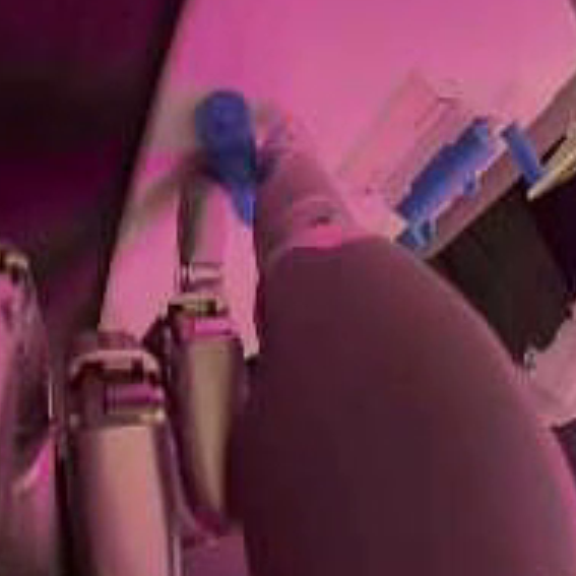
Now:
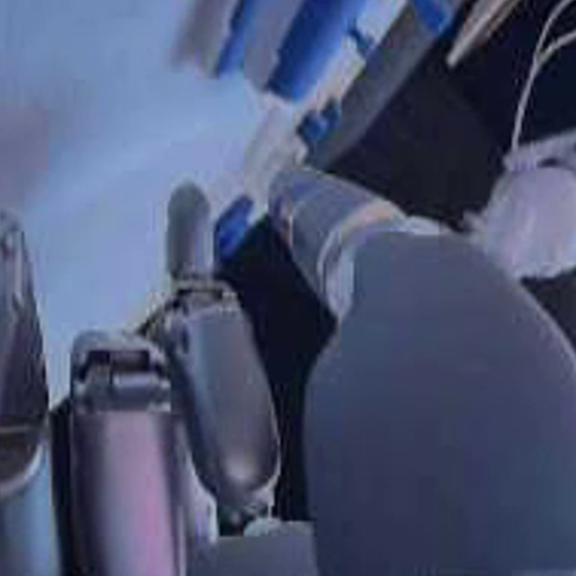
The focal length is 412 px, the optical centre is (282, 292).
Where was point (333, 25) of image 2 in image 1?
[457, 172]
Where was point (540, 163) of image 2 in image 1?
out of view
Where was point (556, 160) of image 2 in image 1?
out of view
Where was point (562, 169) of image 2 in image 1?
out of view
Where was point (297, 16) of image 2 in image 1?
[430, 161]
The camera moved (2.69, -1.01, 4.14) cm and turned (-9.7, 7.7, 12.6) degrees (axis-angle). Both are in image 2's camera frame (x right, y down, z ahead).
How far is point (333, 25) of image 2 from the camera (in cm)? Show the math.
In image 1: (457, 172)
Lens distortion: too large to triangulate
Depth by eye ≈ 15.5 cm
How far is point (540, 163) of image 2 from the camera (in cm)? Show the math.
In image 1: out of view, so can't triangulate
Depth by eye ≈ 35.4 cm
